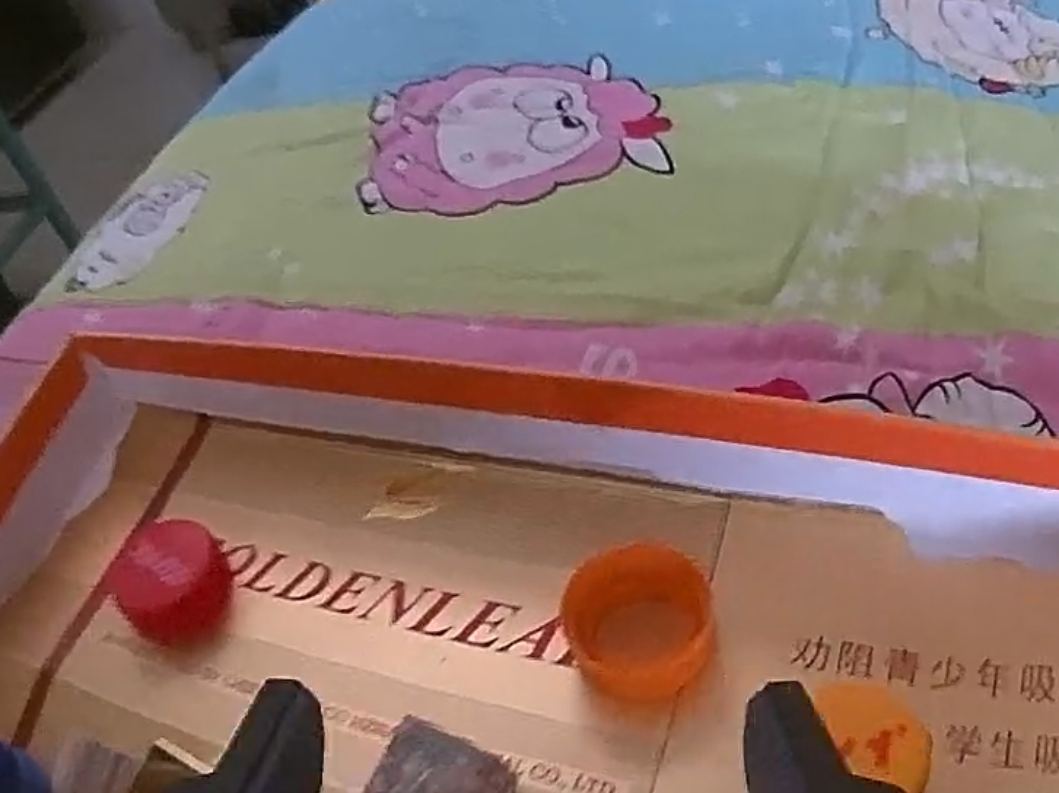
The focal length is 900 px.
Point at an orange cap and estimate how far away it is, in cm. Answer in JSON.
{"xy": [641, 615], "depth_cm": 17.9}
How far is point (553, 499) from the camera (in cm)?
20.4
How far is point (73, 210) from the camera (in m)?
1.693
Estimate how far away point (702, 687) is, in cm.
16.9
